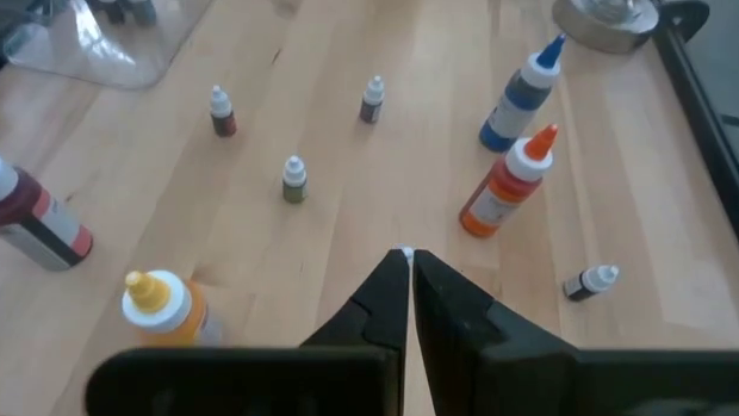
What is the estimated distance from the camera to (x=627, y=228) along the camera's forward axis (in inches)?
14.24

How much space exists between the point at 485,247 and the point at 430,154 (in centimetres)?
10.3

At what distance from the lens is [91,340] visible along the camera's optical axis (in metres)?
0.247

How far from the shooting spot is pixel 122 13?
15.44 inches

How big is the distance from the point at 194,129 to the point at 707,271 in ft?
1.569

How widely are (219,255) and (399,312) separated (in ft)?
0.816

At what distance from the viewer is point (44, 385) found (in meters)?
0.231

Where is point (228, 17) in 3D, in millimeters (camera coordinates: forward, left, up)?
(430, 158, 214)

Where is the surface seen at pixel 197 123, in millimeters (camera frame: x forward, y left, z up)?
(349, 156, 77)

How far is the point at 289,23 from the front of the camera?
0.442 meters

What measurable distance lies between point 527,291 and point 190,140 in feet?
1.028

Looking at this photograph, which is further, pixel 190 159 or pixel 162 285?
pixel 190 159

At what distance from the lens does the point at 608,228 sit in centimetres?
35.9

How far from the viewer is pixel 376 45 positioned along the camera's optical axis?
0.444 m

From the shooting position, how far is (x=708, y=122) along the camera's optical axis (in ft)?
1.420

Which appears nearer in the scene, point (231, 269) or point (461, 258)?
point (231, 269)

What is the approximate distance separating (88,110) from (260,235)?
199 millimetres

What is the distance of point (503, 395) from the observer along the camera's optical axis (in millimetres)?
51

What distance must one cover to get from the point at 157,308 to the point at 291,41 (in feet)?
1.122

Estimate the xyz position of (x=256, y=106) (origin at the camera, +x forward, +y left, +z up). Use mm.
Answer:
(370, 108, 97)

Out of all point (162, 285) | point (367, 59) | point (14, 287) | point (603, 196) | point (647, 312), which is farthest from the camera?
point (367, 59)

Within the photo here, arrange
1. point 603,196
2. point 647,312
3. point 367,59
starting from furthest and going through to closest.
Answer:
point 367,59
point 603,196
point 647,312

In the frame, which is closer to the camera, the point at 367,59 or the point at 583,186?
the point at 583,186
